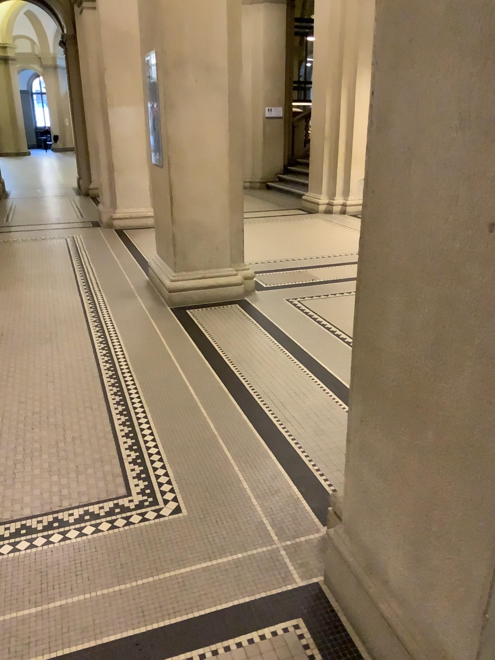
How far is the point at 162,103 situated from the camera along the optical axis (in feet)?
14.6

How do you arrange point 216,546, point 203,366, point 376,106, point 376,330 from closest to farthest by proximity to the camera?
point 376,106, point 376,330, point 216,546, point 203,366

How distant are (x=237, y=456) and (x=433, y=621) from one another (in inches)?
55.4

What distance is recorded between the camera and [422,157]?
1.21m

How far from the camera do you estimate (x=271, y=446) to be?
2.78 m

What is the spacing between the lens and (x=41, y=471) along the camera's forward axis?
8.42ft

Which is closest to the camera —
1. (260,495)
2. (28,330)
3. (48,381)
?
(260,495)

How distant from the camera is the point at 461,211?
1115 mm

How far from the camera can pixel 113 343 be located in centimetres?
403

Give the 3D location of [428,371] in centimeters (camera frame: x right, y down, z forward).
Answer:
(43, 11, 128)

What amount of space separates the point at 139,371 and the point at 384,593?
2.33 meters

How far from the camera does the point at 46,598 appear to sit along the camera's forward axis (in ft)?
6.21

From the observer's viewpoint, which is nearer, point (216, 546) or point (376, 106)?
point (376, 106)

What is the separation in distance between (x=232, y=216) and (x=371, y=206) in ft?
11.9

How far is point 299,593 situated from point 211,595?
1.00 feet

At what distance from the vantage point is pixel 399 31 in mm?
1233

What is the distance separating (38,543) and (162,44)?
12.3 ft

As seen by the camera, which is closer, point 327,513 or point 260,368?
point 327,513

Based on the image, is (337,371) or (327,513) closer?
(327,513)

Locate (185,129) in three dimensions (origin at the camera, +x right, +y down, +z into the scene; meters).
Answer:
(-0.51, -1.61, 4.54)

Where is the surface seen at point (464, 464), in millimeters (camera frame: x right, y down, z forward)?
(476, 309, 1197)

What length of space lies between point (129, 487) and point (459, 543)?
1.59m

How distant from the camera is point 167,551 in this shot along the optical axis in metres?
2.10
